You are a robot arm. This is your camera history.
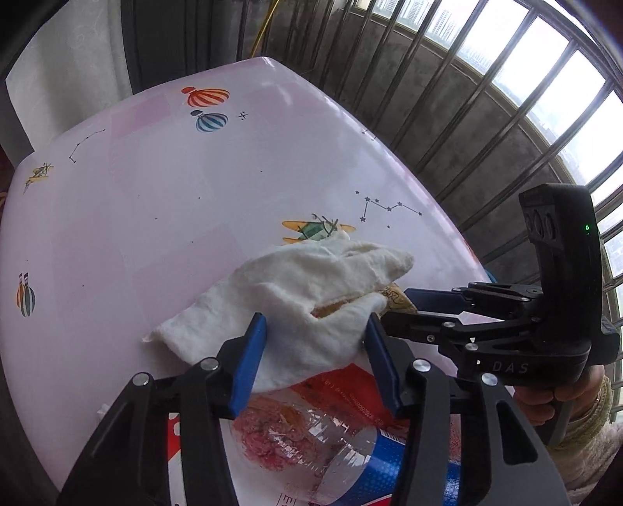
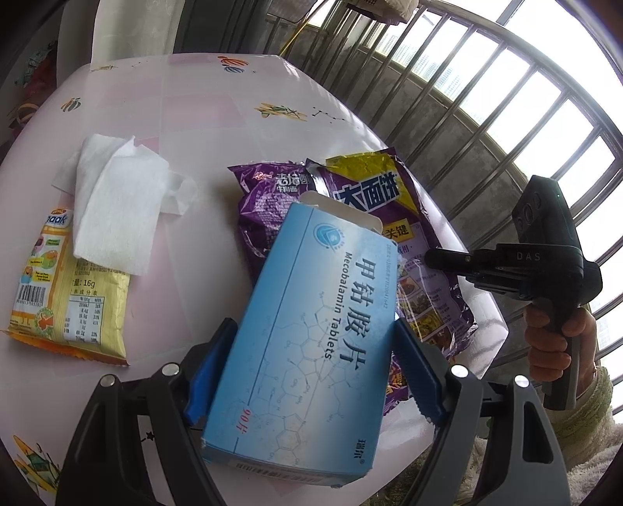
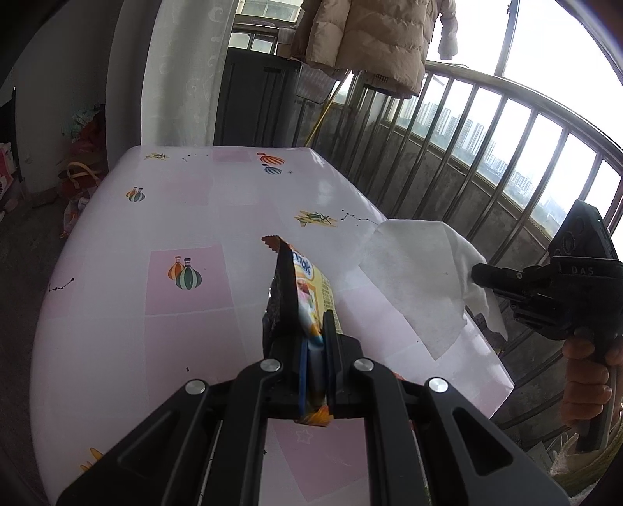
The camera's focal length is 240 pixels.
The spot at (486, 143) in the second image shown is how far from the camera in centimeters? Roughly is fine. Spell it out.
Sixty-four centimetres.
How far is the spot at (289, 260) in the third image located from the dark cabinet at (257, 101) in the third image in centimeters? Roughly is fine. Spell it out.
Ninety-nine centimetres.
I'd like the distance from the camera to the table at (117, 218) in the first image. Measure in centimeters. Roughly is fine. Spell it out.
Sixteen centimetres.
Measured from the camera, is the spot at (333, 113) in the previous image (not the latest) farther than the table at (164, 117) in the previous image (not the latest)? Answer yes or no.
Yes.
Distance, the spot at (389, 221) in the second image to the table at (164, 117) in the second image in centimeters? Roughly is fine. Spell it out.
Twenty-nine centimetres.
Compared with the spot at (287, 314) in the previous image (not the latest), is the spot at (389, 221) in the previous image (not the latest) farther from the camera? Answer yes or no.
Yes.
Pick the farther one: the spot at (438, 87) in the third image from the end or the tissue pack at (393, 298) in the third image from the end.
The spot at (438, 87) in the third image from the end.
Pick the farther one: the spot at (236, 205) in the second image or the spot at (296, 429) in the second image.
The spot at (236, 205) in the second image.
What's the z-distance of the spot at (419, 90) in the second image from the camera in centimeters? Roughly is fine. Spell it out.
Seventy-eight centimetres.
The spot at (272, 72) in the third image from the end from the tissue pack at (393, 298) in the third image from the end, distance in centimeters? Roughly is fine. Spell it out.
Forty centimetres.
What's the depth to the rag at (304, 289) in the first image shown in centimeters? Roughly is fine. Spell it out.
Twelve centimetres.
